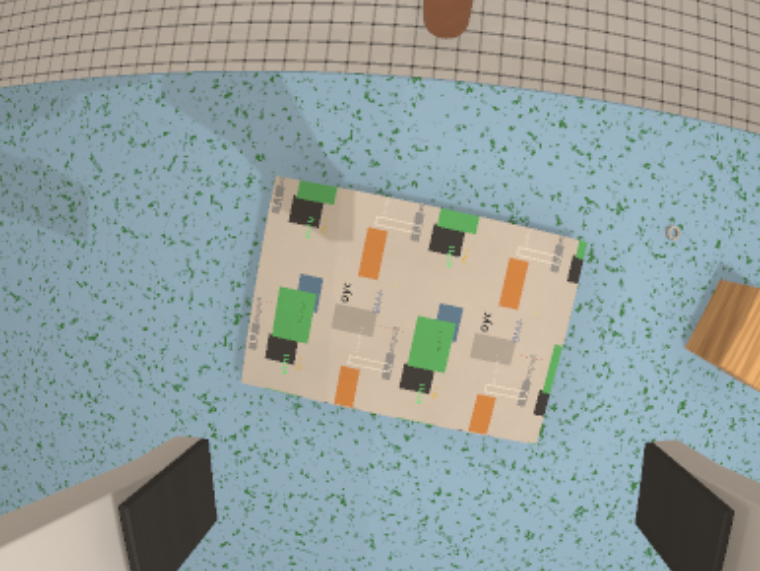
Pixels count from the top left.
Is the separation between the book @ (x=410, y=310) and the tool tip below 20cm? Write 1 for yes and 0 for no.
0
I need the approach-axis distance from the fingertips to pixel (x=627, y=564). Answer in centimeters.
27.2cm more.
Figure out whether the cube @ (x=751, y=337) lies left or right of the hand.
Looks like right.
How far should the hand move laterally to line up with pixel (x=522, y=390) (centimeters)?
Approximately 6.5cm to the right.
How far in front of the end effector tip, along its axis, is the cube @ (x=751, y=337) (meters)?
The cube @ (x=751, y=337) is 0.201m ahead.
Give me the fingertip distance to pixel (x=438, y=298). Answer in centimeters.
It's 23.7cm.
